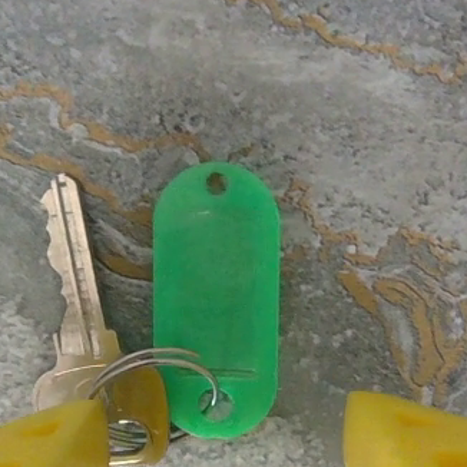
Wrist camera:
If I tell someone standing where the camera is to look left of the silver metal key at (x=72, y=282) to find the bright-green oval plastic tag at (x=215, y=298), is that correct advice? Answer in JSON. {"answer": "no"}
If a divider is placed between the bright-green oval plastic tag at (x=215, y=298) and the silver metal key at (x=72, y=282), on which side of it in the image does the silver metal key at (x=72, y=282) end up, left or right? Answer in JSON. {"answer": "left"}
